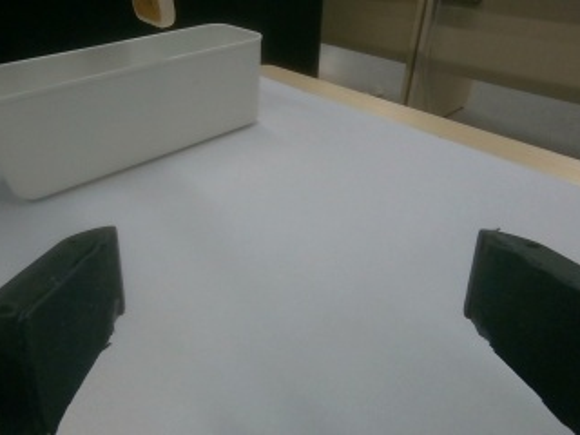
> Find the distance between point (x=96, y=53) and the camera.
Maybe 38.4 centimetres.
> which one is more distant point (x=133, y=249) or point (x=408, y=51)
The more distant is point (x=408, y=51).
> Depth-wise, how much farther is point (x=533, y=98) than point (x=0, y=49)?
161.9 centimetres more distance.
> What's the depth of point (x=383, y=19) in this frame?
About 174.6 centimetres from the camera.
